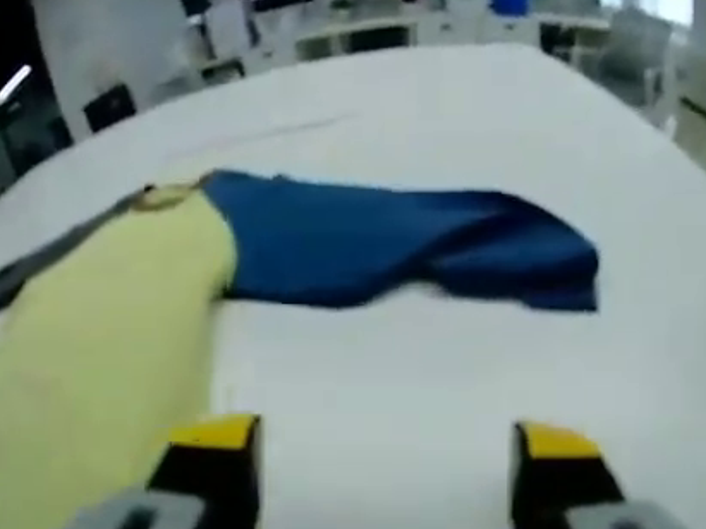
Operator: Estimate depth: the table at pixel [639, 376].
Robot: 123 mm.
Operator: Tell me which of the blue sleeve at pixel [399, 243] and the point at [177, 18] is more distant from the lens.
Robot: The point at [177, 18].
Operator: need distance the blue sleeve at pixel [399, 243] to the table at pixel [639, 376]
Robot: 160 mm.
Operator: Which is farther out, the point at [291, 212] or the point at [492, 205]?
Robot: The point at [291, 212].
